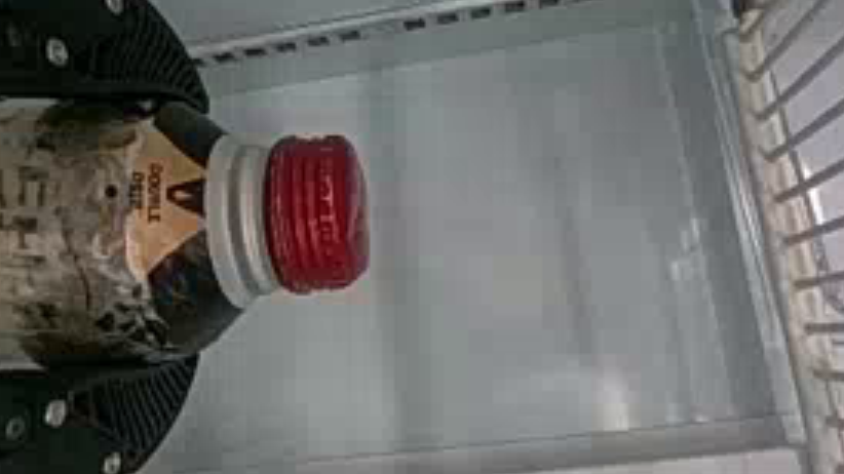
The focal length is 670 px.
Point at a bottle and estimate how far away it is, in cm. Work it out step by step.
Location: (78, 232)
Edges: (113, 106), (113, 361)
Apparent size = 361 - 106 = 255 px
Actual size ≈ 5.4 cm
Depth = focal length * actual size / apparent size = 670 * 5.4 / 255 = 14.2 cm
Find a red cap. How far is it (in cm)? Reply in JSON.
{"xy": [318, 235], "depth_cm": 13.1}
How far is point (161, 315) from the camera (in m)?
0.14
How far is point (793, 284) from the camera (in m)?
0.25
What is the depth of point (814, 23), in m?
0.23
